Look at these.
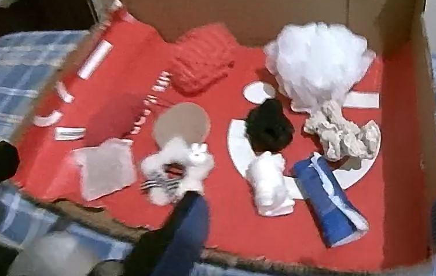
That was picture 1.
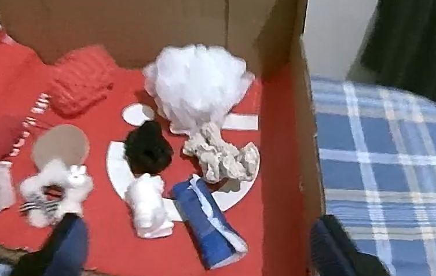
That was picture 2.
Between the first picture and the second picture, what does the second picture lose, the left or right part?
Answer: left
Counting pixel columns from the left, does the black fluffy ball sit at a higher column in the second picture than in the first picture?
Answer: no
